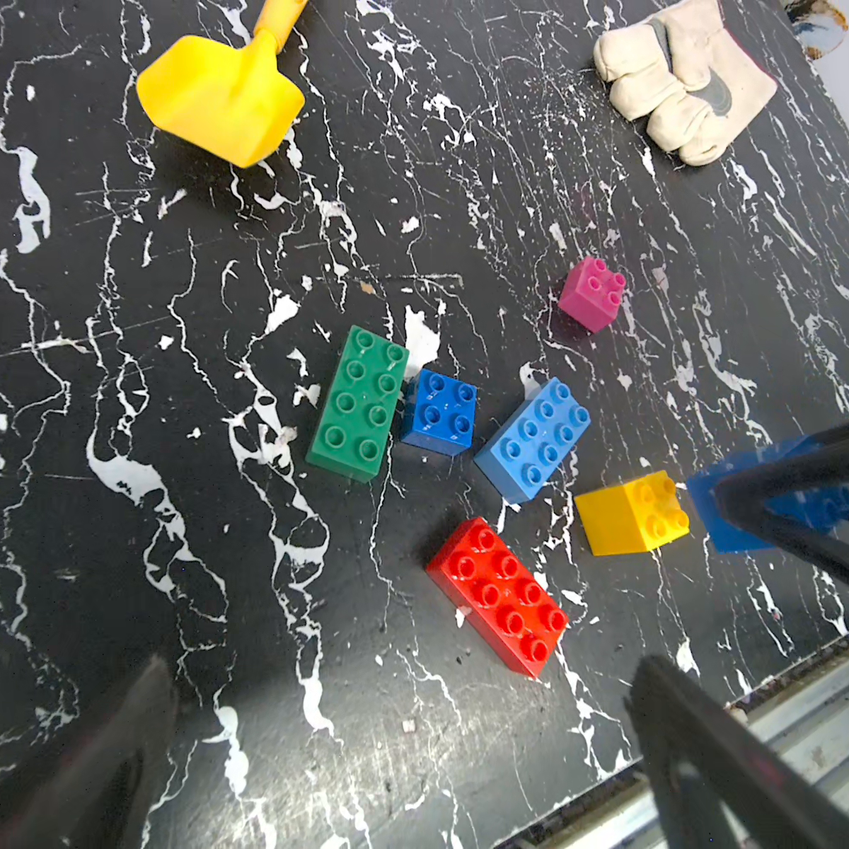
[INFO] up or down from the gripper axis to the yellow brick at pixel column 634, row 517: down
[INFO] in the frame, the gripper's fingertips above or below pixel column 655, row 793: above
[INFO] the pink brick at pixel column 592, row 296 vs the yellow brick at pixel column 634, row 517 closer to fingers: yellow brick
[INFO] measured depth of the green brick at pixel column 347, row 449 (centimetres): 21
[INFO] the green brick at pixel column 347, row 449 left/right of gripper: left
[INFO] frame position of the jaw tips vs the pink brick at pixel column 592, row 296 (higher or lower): lower
